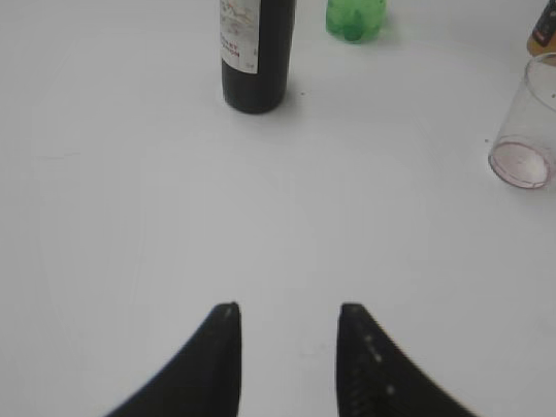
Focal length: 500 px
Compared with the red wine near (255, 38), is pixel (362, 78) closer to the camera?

No.

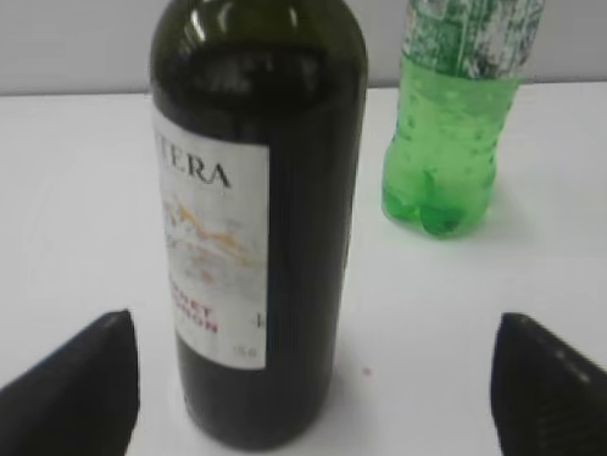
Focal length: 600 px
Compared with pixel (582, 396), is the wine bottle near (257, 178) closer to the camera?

No.

